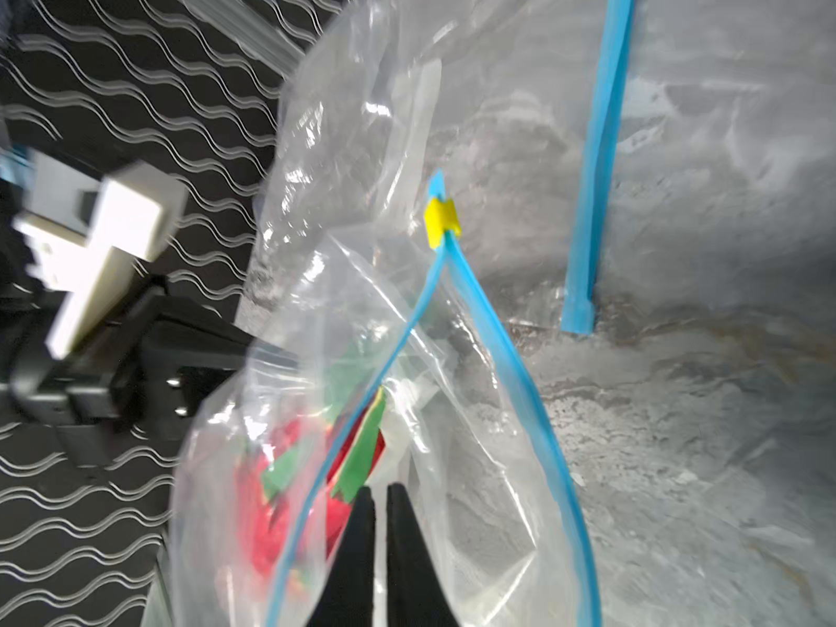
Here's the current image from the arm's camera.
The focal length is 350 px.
### How much approach distance remains between the fingertips and the blue zip strip located at 612,70? Tell me briefly.
166 mm.

### Which way must you shift to be aligned with the blue zip strip located at 612,70: left or right? Answer in a sentence.
For the blue zip strip located at 612,70, it's right.

